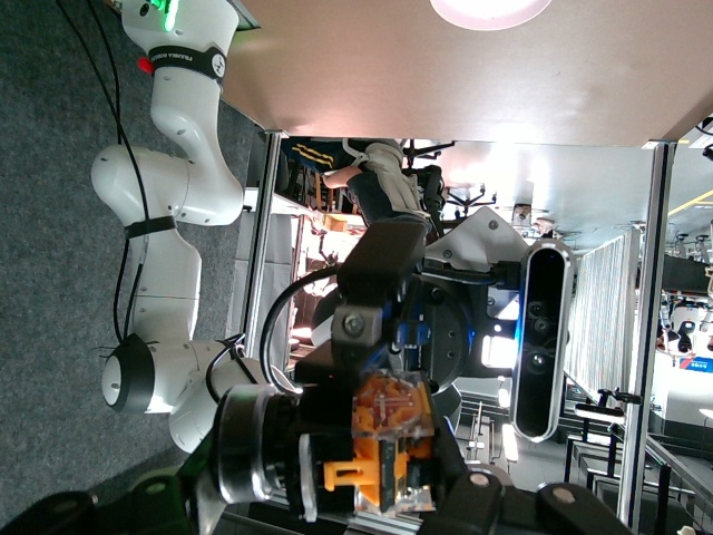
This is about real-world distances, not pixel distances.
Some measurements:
Q: Kindly provide the distance between the spot at pixel column 445, row 86 and the spot at pixel column 466, row 365. Tell me briefly.
A: About 91.7 cm.
Q: Kindly provide the distance between the spot at pixel column 651, row 268 and the spot at pixel column 230, row 22. Tell me briefly.
A: About 119.3 cm.
Q: Kindly provide the distance between the spot at pixel column 68, row 496 and the spot at pixel column 215, row 202. Tell me briefly.
A: About 73.5 cm.
Q: I'm checking: the spot at pixel column 230, row 22 further than 100 cm from the camera? Yes or no?
A: No
Q: Camera-to-spot at pixel column 358, row 435 range? Tell me briefly.
A: 12.3 cm.
